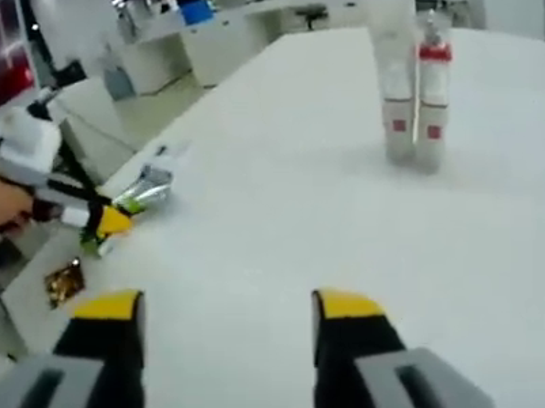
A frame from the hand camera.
How far from the spot at (337,157) is the spot at (268,337)? (Unit: cm) Round it. Tell me briefly. Roughly 23 centimetres.
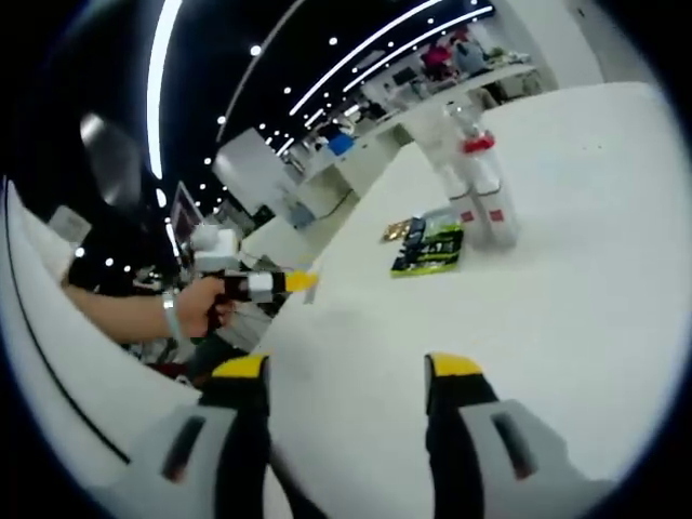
How far from the spot at (380,103) is the spot at (418,314)? (Unit: cm) Round it. Tell me briefly. Roughly 608 centimetres.
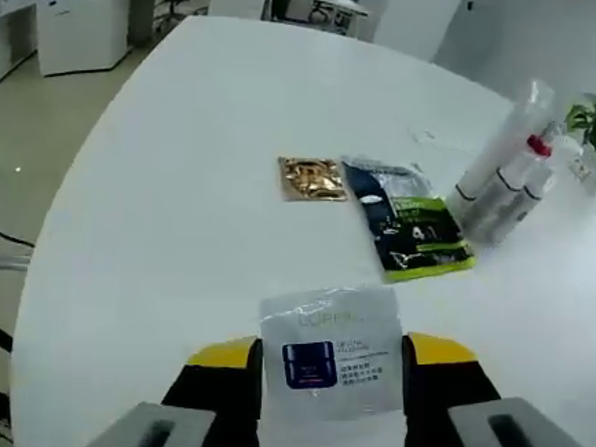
How far from the spot at (189,69) is the spot at (443,19)? (Unit: cm) Round it. Tell me briefly. Roughly 269 centimetres.
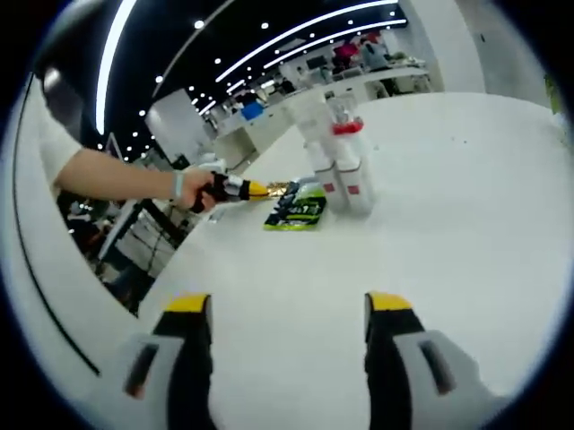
How far from the spot at (294,359) is the spot at (238,318)? (Unit: cm) Round it. Tell me briefly. Roughly 10 centimetres.
